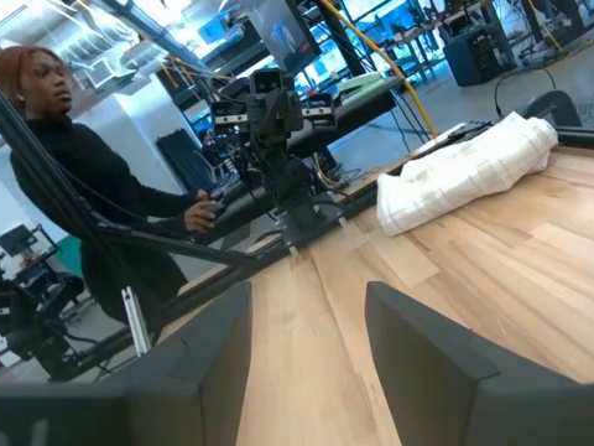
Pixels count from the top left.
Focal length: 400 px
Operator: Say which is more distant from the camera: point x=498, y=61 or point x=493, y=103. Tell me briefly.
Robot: That's point x=498, y=61.
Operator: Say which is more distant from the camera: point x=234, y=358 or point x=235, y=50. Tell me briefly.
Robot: That's point x=235, y=50.
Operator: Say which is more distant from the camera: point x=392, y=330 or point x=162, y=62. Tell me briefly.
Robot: That's point x=162, y=62.
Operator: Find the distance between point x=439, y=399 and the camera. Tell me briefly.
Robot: Its depth is about 0.07 metres.
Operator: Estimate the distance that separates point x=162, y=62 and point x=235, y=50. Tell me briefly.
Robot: Somewhere around 0.89 metres.
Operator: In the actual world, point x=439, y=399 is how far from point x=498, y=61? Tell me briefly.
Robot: About 5.28 metres apart.
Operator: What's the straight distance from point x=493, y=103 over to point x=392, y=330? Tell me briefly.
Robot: Roughly 4.19 metres in a straight line.
